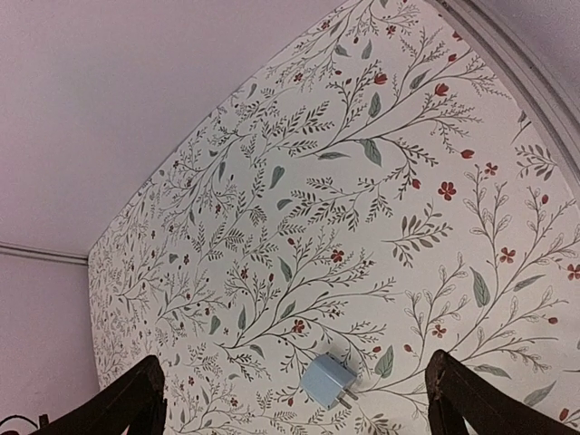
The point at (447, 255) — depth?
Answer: ~0.24 m
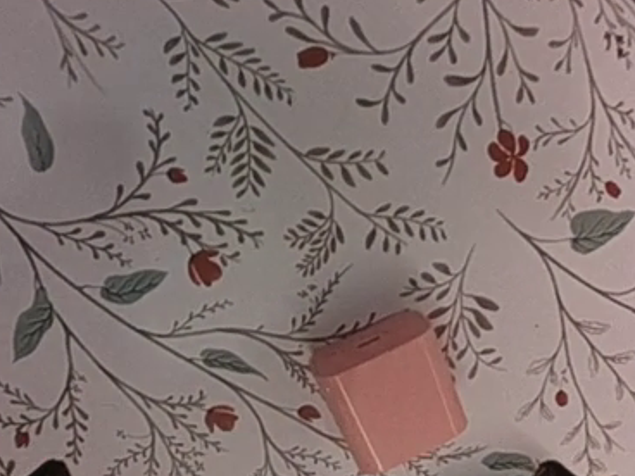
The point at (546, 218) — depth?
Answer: ~0.21 m
